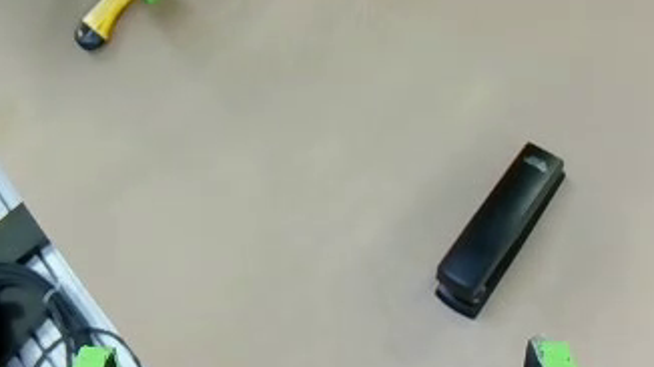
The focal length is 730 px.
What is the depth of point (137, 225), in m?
0.62
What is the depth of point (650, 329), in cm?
42.1
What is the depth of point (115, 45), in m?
0.71
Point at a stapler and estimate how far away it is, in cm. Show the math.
Pixel: (500, 229)
Endpoints: (447, 305), (549, 152)
Apparent size = √((549 − 447)² + (305 − 152)²) = 184 px
Actual size ≈ 11.9 cm
Distance from the camera = focal length × actual size / apparent size = 730 × 11.9 / 184 = 47.2 cm
